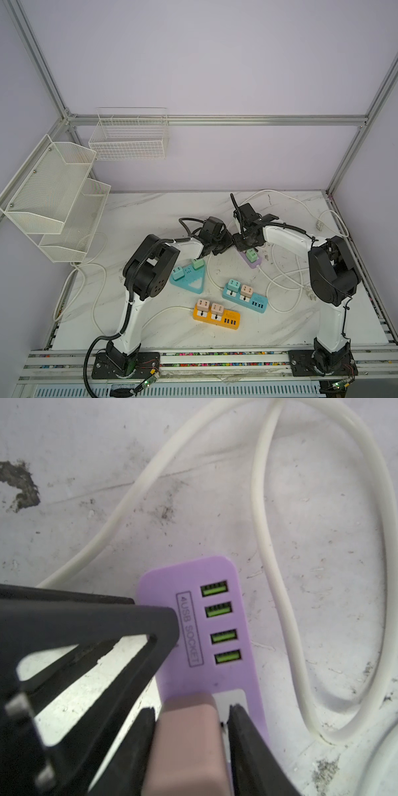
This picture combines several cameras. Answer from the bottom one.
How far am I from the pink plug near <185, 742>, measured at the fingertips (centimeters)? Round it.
2 cm
